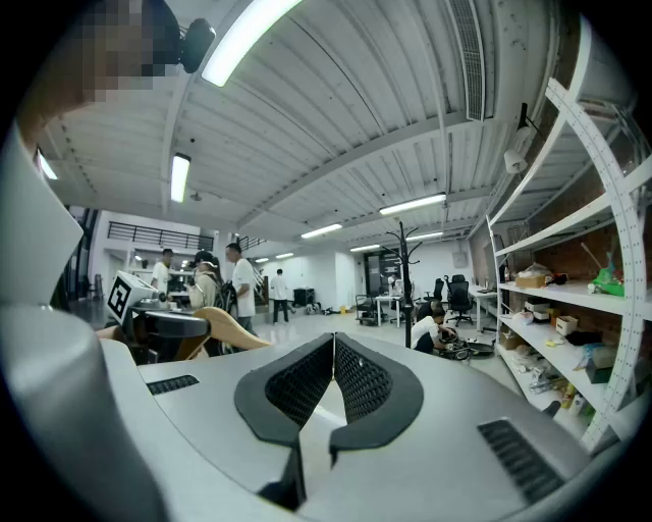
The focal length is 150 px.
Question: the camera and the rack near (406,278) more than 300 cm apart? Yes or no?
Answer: No

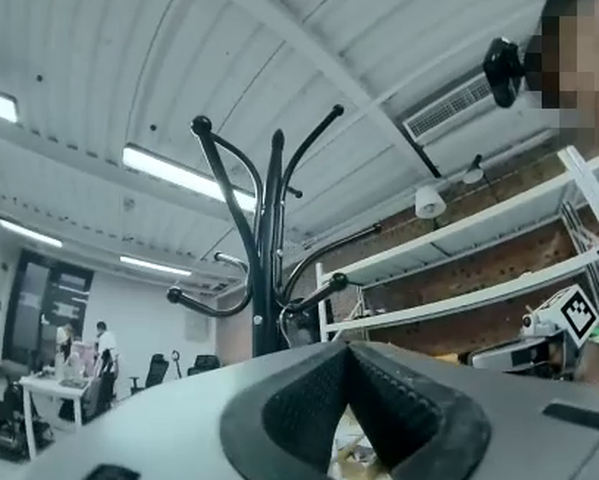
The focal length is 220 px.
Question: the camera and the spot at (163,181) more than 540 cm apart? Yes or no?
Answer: No

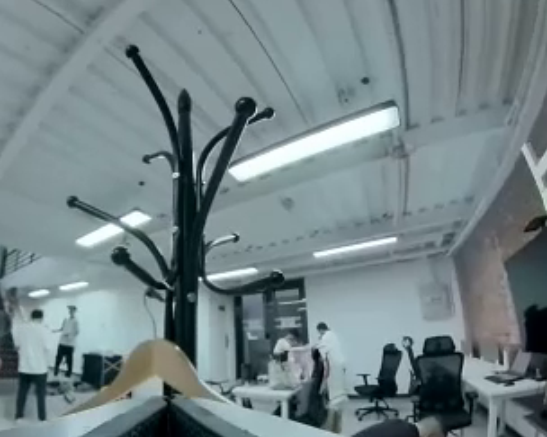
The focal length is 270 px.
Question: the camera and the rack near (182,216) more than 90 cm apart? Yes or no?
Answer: No

